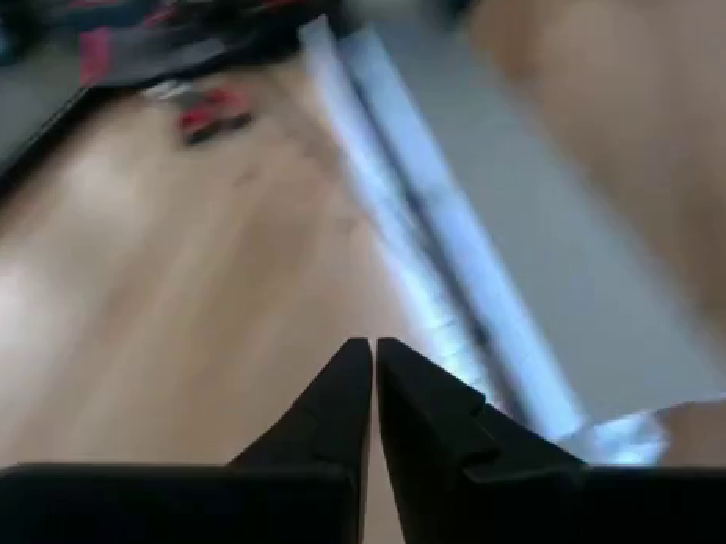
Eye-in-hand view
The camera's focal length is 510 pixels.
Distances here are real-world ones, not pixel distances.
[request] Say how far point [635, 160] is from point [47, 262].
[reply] 39 centimeters
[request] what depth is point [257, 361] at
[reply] 26 centimeters
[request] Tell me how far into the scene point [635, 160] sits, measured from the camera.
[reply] 33 centimeters
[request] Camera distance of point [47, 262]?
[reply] 34 centimeters
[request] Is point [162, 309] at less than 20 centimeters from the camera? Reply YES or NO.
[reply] NO
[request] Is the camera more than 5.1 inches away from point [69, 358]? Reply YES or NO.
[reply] YES
